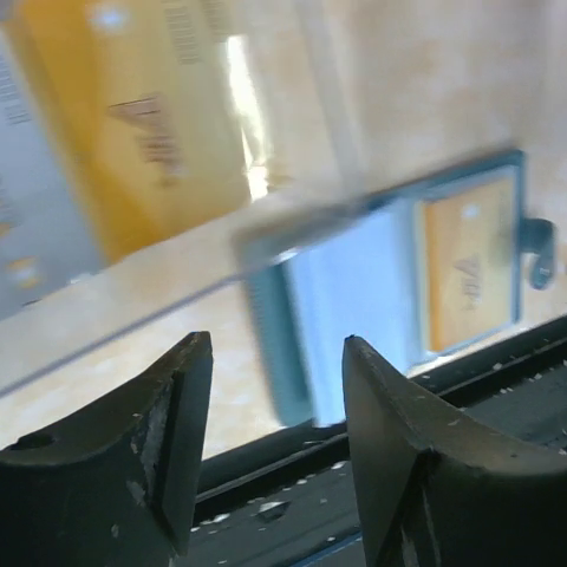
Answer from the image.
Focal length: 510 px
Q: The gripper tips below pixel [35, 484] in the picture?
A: no
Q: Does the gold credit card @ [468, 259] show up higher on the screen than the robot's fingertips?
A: yes
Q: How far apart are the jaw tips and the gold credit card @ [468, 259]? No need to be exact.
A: 16 cm
